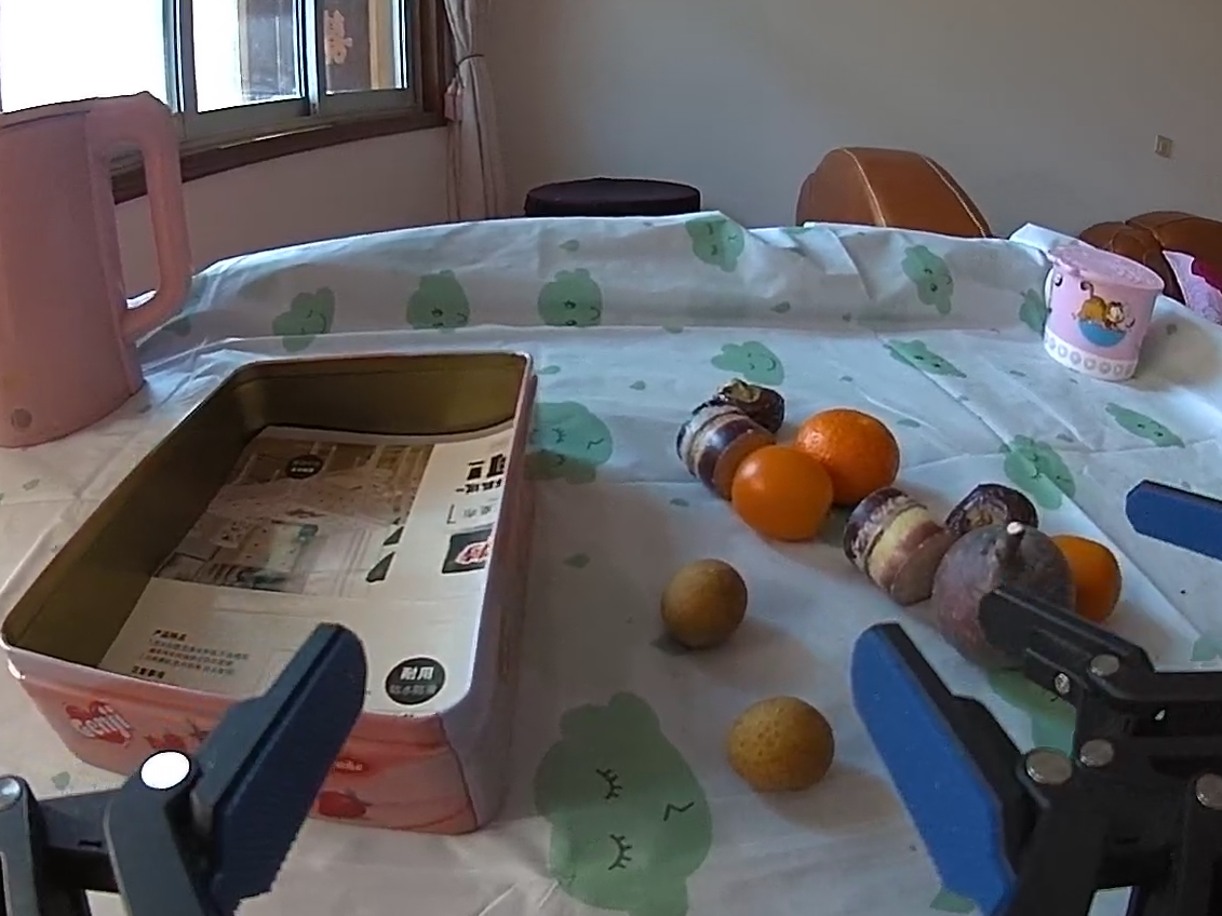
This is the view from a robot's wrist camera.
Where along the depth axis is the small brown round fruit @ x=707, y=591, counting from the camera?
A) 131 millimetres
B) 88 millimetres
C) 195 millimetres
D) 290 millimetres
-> C)
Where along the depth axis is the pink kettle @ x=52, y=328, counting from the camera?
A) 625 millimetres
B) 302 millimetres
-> B)
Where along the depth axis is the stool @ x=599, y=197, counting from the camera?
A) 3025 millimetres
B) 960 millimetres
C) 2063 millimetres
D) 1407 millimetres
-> C)
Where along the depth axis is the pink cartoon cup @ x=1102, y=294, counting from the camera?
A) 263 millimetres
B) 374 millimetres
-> B)
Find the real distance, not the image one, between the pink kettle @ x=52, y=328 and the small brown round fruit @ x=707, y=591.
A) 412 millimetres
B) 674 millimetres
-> A)
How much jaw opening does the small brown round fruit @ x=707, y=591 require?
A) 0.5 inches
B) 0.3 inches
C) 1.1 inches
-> C)
